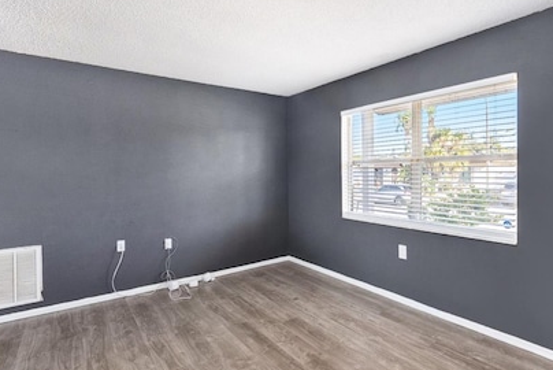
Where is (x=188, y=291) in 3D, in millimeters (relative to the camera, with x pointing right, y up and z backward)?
(-930, -1162, -3733)

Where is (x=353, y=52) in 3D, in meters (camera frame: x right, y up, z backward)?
(0.75, 1.25, -2.97)

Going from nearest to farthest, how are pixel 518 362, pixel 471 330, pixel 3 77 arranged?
pixel 518 362 < pixel 471 330 < pixel 3 77

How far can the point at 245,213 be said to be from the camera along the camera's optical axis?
4455mm

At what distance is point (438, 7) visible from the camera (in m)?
2.08

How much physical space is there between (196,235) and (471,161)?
122 inches

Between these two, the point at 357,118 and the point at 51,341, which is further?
the point at 357,118

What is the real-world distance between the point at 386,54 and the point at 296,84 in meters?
1.36

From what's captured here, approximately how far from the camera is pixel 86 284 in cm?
350

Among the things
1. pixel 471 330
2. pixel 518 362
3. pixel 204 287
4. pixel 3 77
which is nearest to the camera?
pixel 518 362

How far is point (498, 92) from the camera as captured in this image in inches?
93.1

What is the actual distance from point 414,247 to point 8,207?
3711mm

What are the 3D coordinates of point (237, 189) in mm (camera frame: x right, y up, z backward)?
(-472, -57, -4393)

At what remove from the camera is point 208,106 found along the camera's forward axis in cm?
417

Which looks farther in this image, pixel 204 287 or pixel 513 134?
pixel 204 287

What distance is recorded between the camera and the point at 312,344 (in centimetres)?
247

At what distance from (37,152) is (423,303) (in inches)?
152

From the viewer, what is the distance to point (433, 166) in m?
2.88

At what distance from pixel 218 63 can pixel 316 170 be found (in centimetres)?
178

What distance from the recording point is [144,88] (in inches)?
149

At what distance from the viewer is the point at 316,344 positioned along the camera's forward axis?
2462 mm

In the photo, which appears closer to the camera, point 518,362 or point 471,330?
point 518,362

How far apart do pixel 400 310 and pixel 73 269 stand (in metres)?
3.18
